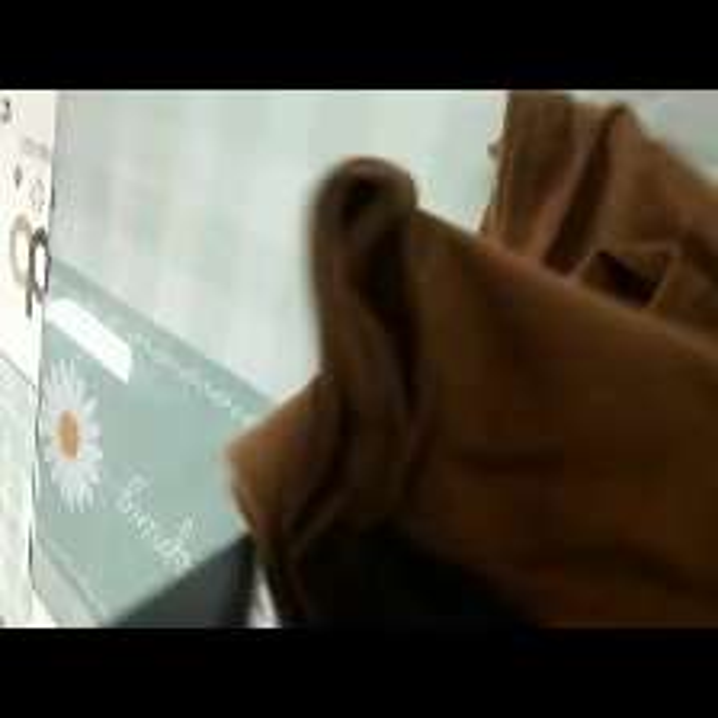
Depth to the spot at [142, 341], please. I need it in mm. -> 484
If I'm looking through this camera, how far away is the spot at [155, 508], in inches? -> 19.7
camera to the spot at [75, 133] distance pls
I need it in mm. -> 522
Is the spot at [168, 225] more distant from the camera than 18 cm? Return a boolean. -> True
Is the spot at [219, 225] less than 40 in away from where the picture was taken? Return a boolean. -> True
